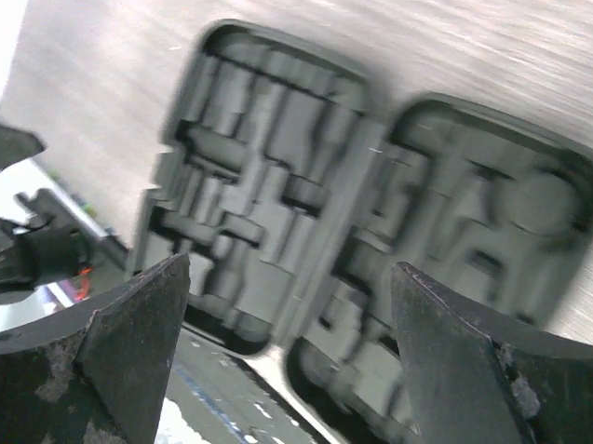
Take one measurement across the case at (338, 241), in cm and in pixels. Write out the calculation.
Physical size ≈ 29.3 cm
Edge pixels: (157, 170), (544, 323)
Apparent size = √((544 − 157)² + (323 − 170)²) = 416 px
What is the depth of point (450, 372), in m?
0.09
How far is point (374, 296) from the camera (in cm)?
30.3
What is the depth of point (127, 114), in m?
0.44
